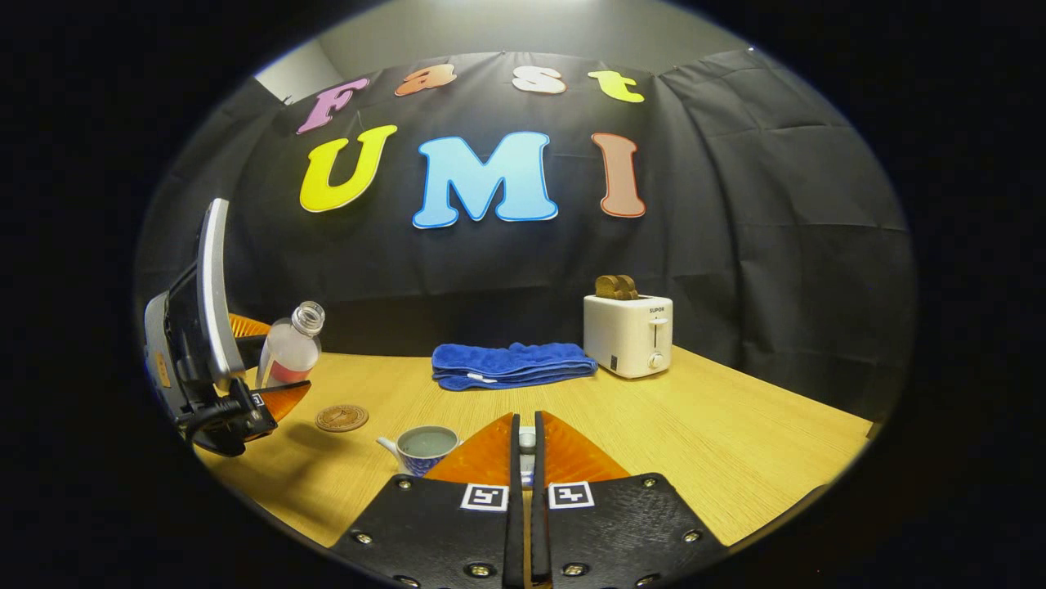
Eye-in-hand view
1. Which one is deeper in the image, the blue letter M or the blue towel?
The blue letter M.
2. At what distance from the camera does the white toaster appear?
~44.7 centimetres.
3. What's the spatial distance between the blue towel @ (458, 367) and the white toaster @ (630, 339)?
~34.0 centimetres.
